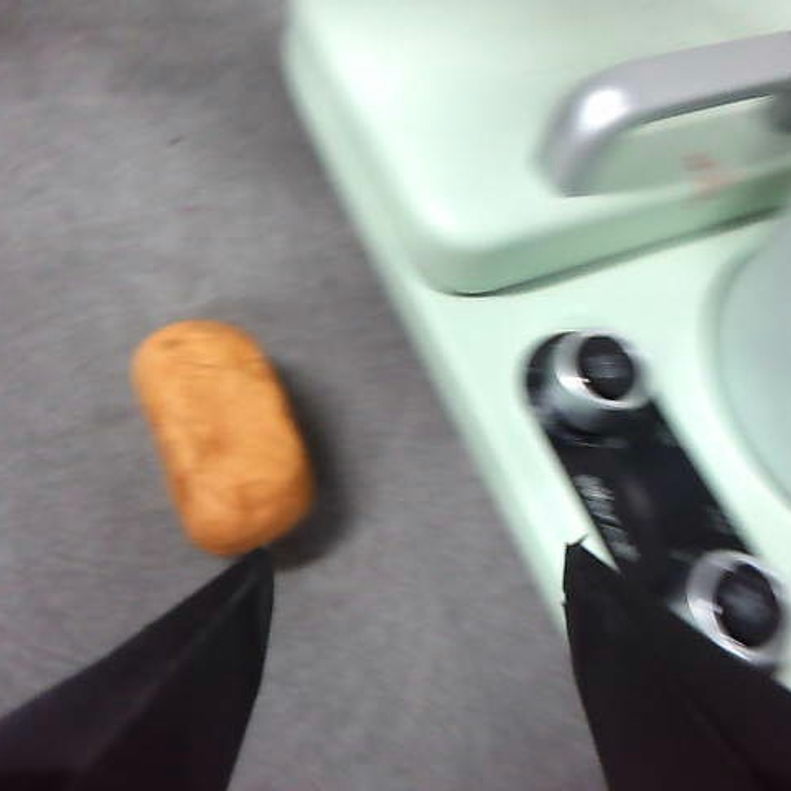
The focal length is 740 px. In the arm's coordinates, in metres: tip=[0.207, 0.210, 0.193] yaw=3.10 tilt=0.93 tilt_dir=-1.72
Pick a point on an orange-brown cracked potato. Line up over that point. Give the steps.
Orange-brown cracked potato: pixel (219, 435)
Going straight down, the gripper lands at: (347, 718)
Offset right in the picture ≈ -0.052 m
Offset up in the picture ≈ 0.082 m
Picture right, in the arm's axes = (cos(yaw), sin(yaw)) = (cos(3.10), sin(3.10)) = (-0.999, 0.042)
Picture up, in the arm's axes = (-sin(yaw), cos(yaw)) = (-0.042, -0.999)
Move = offset right × picture right + offset up × picture up = -0.052 × (-0.999, 0.042) + 0.082 × (-0.042, -0.999) = (0.049, -0.084) m
Goal = tip + move = (0.207, 0.210) + (0.049, -0.084) = (0.256, 0.126) m
Length of the move = √(0.049² + (-0.084)²) = 0.097 m
Already lined up (within 0.02 m)? 0.097 ≥ 0.02, so no
